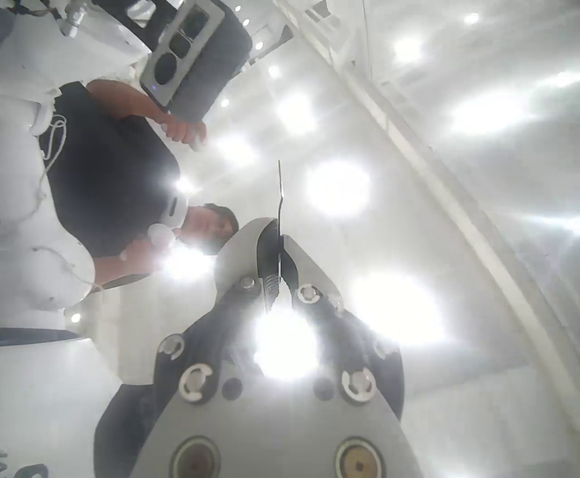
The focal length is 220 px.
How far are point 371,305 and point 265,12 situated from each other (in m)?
7.681

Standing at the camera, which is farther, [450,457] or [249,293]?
[450,457]

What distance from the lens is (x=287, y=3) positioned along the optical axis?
5.215 m

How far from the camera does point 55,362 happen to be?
0.242 meters

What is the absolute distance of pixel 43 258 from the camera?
0.277m

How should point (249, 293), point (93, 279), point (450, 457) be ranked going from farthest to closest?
point (450, 457), point (93, 279), point (249, 293)

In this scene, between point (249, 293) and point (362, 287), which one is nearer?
point (249, 293)

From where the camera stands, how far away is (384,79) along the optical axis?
489.8cm

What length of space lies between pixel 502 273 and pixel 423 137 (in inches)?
108.57

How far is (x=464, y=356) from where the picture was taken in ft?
11.011

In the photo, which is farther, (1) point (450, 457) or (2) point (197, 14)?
(1) point (450, 457)

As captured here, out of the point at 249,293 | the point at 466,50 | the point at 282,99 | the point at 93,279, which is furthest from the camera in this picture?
the point at 282,99

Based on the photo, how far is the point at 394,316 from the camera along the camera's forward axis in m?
3.784

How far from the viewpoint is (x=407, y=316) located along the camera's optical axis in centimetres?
372.7

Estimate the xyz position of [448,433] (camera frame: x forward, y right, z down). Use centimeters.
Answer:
(304.4, 258.5, 301.0)

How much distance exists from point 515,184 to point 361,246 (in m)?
2.490

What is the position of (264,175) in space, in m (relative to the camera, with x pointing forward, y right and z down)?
(5.118, -0.407, -1.520)

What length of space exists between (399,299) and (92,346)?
4353mm

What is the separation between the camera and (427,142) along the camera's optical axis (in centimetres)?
397.4

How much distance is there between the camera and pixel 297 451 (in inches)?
1.86

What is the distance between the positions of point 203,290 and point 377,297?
322.6 centimetres

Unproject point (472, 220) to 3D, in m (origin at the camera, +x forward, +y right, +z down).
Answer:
(3.376, 3.104, -0.309)

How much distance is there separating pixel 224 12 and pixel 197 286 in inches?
173.92
